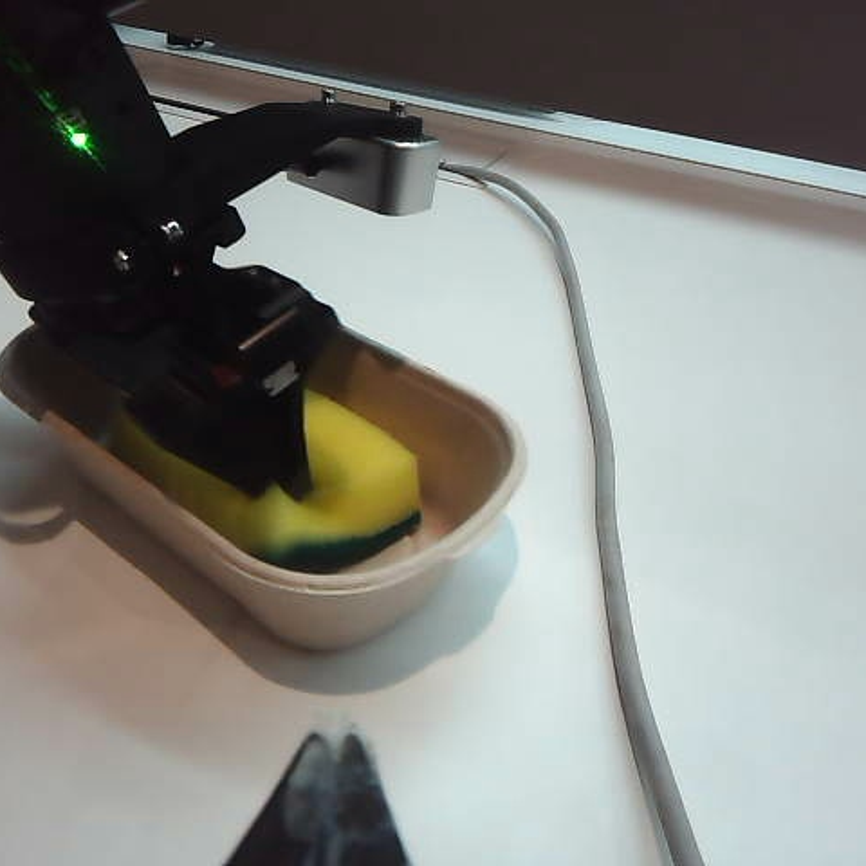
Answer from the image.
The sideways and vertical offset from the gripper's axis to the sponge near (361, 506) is 5 millimetres left and 51 millimetres down.
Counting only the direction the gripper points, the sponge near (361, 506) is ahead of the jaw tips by 158 millimetres.
